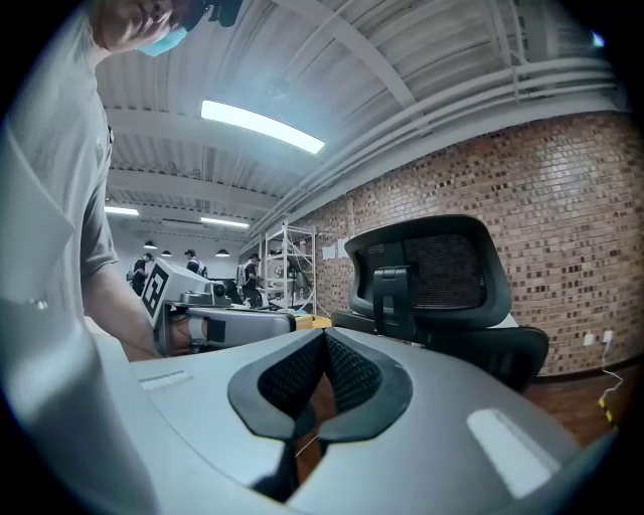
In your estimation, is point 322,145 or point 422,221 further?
point 322,145

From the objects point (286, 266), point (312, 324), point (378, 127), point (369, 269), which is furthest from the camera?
point (286, 266)

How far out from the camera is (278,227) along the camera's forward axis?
12.894 ft

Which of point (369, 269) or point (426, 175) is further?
point (426, 175)

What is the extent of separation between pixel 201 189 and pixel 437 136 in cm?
389.4

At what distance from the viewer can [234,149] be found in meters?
1.600

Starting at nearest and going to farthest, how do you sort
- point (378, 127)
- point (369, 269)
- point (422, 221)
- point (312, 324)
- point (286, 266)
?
1. point (422, 221)
2. point (369, 269)
3. point (312, 324)
4. point (378, 127)
5. point (286, 266)

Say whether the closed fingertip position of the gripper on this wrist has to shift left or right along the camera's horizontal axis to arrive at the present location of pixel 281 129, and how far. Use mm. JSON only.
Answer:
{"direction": "left", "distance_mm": 374}

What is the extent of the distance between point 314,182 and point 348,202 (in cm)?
63.9

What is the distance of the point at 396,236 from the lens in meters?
0.226

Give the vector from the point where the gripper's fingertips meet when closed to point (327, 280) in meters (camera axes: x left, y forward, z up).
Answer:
(-0.075, 2.350, -0.341)

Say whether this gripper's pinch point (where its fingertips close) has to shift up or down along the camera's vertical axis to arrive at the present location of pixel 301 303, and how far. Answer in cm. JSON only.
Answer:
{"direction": "down", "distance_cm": 75.2}

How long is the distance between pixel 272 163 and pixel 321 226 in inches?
51.29

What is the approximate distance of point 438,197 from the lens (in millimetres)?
1237

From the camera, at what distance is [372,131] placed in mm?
1278

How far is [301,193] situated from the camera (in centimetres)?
256.0

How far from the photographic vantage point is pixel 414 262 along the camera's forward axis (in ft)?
0.713

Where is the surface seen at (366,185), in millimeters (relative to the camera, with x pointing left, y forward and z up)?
(-594, 1931, 966)

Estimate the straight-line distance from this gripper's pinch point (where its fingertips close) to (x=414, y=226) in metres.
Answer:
0.196

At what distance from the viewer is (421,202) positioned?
137.8 centimetres

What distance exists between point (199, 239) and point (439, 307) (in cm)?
545.4

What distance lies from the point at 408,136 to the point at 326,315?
267.2cm

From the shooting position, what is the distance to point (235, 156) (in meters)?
1.986

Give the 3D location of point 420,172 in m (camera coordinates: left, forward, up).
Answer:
(-1.053, 1.369, 0.911)

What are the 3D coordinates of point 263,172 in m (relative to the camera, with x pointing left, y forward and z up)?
(1.101, 2.472, 1.531)

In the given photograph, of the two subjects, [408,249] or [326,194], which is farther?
[326,194]

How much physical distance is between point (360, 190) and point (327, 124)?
0.975 metres
